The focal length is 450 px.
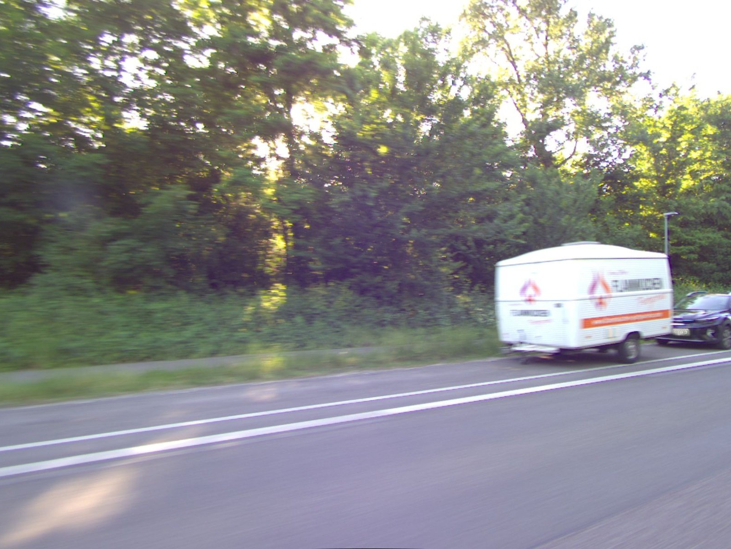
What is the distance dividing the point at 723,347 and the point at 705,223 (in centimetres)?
2745

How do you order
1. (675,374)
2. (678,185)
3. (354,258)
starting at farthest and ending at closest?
(678,185)
(354,258)
(675,374)

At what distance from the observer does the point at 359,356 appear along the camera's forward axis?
31.0 ft

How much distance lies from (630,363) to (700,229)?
2900 cm

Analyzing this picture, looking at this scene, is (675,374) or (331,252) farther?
(331,252)

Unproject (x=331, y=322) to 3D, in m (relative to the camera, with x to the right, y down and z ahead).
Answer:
(-1.05, 1.40, 13.76)

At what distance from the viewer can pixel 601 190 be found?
31.2m

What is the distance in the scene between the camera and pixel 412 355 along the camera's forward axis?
10064 millimetres

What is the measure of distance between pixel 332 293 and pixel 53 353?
293 inches

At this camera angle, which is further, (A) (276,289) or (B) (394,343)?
(A) (276,289)

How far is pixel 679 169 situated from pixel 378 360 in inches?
1281

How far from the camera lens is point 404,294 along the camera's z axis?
15.8 meters

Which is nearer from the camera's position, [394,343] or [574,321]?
[574,321]

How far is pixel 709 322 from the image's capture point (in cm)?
1182

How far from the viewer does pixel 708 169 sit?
113 ft

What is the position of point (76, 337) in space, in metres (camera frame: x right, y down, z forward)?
(-6.36, 1.34, 9.99)

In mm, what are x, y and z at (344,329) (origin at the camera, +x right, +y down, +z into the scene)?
(-610, 1566, 13267)

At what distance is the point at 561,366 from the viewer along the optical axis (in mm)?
8548

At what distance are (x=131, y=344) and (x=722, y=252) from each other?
3834cm

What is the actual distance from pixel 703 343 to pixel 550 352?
4.36 m

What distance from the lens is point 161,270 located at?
13.0 m

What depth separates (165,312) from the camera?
444 inches

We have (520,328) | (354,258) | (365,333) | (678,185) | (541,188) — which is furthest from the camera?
(678,185)
